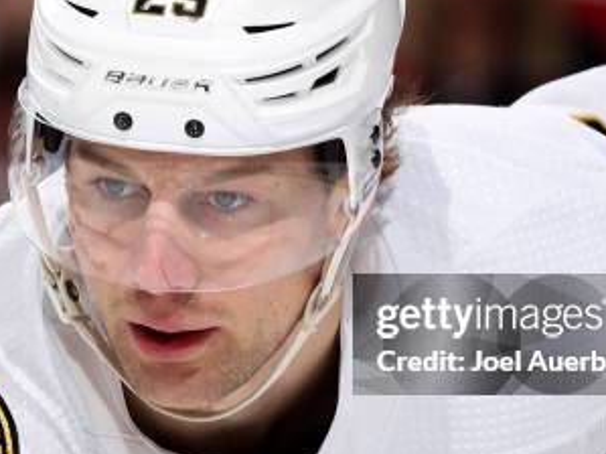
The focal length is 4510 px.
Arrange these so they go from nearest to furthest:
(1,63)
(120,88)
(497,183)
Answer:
(120,88) < (497,183) < (1,63)

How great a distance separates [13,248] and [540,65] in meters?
3.36

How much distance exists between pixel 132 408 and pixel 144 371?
0.58 feet

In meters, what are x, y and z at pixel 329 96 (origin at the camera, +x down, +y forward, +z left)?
(-0.12, 3.99, -0.02)

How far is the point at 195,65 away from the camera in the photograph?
385cm

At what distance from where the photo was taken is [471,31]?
771 cm

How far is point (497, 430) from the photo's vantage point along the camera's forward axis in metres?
4.41

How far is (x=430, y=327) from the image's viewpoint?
4.38 metres

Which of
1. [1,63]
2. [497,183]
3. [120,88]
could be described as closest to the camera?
[120,88]

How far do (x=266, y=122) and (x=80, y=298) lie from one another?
29 cm

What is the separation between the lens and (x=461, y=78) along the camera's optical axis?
7.53m

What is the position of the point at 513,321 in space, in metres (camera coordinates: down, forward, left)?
(0.09, 4.49, -0.21)

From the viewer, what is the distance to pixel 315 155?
409cm

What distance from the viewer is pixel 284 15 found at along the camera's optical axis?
155 inches

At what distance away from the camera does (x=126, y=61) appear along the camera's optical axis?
3880 mm

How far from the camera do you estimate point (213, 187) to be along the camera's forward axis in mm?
3970

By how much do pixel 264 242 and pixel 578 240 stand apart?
580 mm

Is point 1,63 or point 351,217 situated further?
point 1,63

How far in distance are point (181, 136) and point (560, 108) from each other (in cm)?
110

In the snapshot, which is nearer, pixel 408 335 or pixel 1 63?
pixel 408 335

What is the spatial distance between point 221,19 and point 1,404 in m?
0.43

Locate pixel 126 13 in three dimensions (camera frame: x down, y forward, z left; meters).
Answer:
(-0.19, 3.92, 0.15)

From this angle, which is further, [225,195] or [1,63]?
[1,63]
